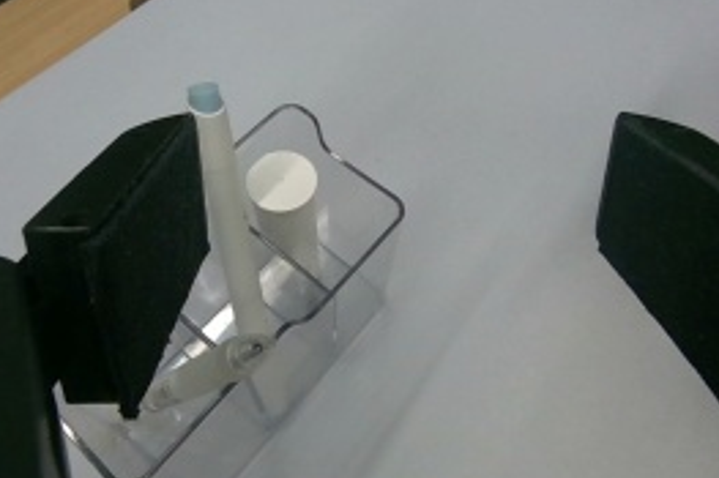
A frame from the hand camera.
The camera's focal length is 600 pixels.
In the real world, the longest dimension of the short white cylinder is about 1.6 in.
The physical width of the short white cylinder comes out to 0.9 in.
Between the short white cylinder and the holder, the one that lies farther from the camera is the short white cylinder.
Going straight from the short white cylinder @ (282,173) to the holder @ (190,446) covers 4.0 in.
